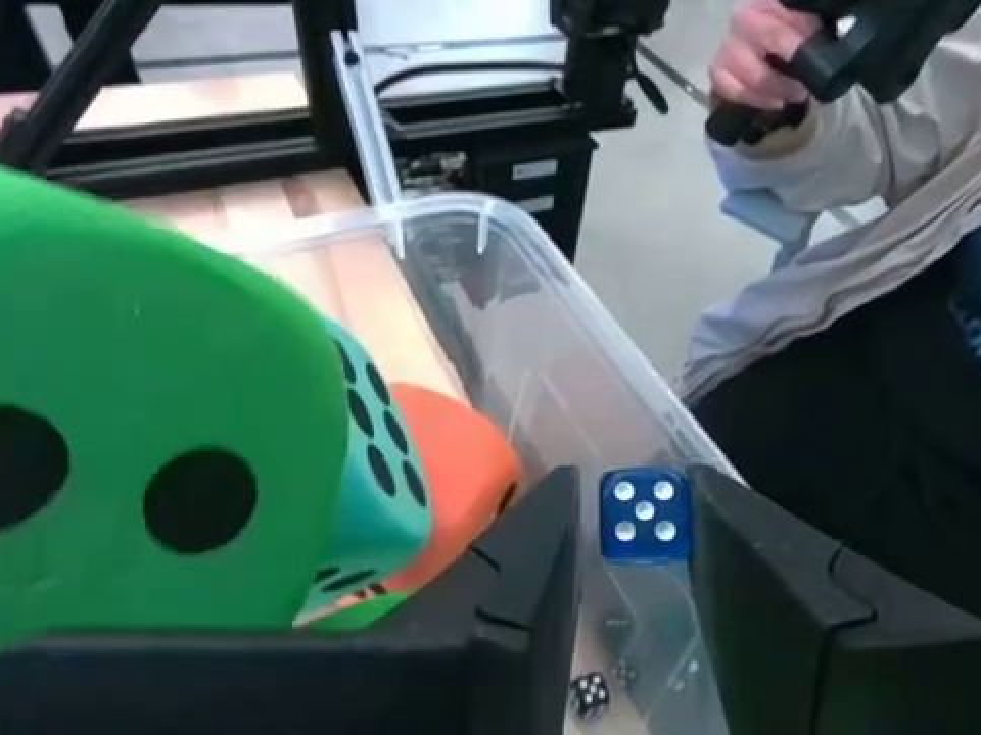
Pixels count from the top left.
What's the horizontal offset of the green die located at 80,388 from the tool tip in this view? I need it in cm.
Answer: 7.9 cm to the left
How far are the fingers' ends from the small blue die located at 644,515? I need it in cm.
Answer: 0.6 cm
how far away is the green die located at 80,388 from the camera in this shot
I need it in cm.
Answer: 9.1 cm
